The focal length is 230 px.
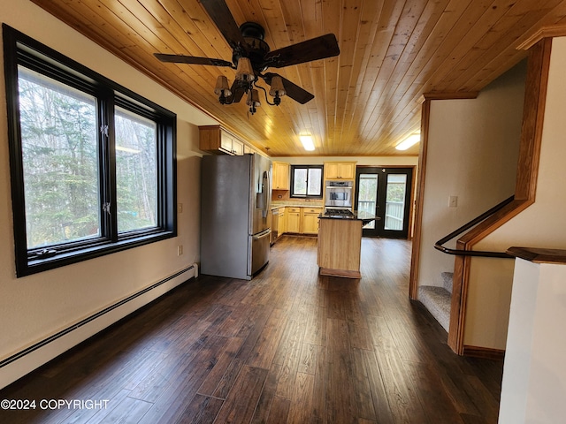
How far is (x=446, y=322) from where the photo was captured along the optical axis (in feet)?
7.15

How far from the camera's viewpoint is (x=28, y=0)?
1439 millimetres

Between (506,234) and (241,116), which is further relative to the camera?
(241,116)

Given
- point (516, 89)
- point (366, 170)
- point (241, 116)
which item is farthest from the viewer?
point (366, 170)

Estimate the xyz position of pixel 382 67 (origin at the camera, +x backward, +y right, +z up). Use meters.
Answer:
(-2.10, 0.90, 1.31)

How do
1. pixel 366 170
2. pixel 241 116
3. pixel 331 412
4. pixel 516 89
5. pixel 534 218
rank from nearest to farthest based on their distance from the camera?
pixel 331 412
pixel 534 218
pixel 516 89
pixel 241 116
pixel 366 170

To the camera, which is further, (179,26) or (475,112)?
(475,112)

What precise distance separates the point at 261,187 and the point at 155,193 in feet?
4.61

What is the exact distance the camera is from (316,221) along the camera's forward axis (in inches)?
259

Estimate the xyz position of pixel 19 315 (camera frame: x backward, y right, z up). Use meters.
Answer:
(-1.47, -1.67, -0.66)

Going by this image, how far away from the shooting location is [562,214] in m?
1.64

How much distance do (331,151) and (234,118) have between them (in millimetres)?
3295

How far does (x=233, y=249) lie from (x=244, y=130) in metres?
2.39

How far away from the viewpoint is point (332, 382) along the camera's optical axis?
60.6 inches

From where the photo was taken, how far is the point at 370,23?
5.08 feet

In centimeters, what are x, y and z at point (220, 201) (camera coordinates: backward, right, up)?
(-332, -89, 15)

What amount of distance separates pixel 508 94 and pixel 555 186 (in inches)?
53.8

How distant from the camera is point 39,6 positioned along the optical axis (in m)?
1.49

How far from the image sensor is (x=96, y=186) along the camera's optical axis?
206 centimetres

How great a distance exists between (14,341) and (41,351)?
0.61 feet

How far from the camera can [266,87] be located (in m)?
2.57

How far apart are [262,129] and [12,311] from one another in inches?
152
